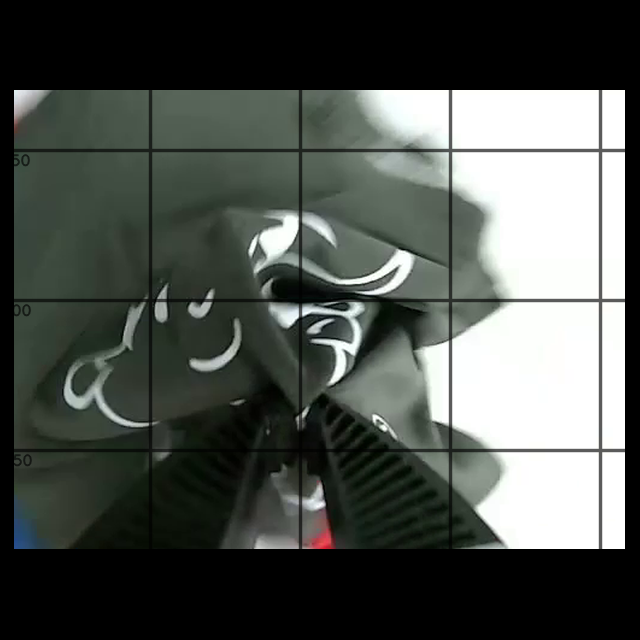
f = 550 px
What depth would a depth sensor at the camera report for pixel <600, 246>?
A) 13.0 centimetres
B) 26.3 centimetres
B

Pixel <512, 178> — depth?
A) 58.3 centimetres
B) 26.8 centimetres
B

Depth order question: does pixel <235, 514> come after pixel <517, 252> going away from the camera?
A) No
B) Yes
A

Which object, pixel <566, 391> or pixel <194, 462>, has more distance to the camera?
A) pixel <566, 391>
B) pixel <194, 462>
A

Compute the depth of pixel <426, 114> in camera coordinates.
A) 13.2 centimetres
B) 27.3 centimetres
B

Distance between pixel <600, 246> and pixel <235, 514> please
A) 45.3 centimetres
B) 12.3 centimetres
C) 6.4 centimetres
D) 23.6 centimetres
D

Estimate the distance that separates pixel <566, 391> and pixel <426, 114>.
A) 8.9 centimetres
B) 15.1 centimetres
B

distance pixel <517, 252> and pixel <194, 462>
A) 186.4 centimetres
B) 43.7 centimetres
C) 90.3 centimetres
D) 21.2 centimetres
D

